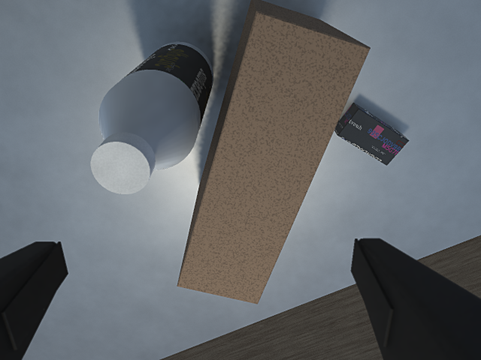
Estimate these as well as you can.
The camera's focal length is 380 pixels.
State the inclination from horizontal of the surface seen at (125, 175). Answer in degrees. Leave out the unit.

0

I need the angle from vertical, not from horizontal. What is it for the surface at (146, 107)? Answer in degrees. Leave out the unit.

25

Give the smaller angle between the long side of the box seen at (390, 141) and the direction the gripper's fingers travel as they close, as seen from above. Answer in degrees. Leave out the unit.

32

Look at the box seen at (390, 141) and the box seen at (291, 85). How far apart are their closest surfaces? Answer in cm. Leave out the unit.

5

